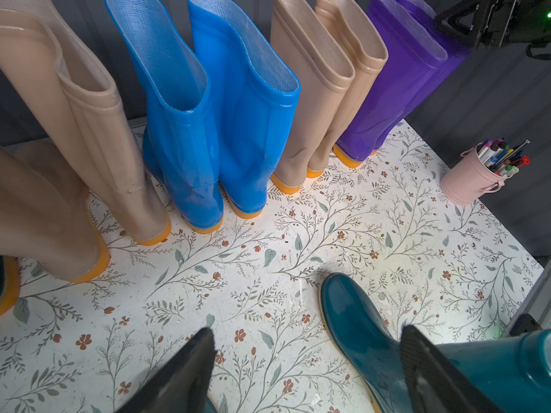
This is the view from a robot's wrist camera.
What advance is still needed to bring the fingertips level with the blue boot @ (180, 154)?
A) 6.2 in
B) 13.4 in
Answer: A
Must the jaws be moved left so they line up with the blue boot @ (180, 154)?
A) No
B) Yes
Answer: B
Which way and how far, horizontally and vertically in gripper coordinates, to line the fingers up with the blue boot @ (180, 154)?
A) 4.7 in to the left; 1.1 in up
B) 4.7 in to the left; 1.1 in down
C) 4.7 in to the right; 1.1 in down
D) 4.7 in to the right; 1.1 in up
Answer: A
